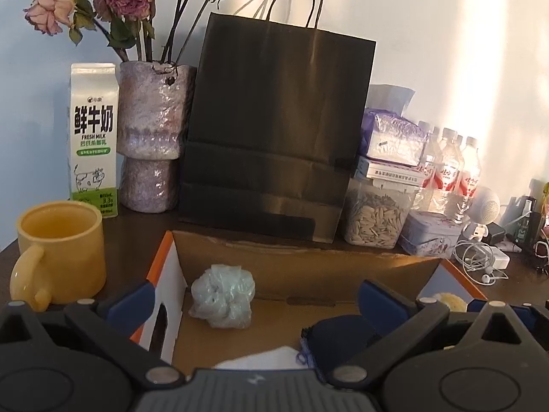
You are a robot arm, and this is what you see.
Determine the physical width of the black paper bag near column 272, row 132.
25.6 cm or so.
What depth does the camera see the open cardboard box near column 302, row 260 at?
Roughly 32.9 cm.
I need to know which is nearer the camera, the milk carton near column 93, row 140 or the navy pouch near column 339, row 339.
The navy pouch is nearer.
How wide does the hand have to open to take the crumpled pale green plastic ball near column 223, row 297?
That'd be about 5.8 cm.
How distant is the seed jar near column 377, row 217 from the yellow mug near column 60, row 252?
I get 44.8 cm.
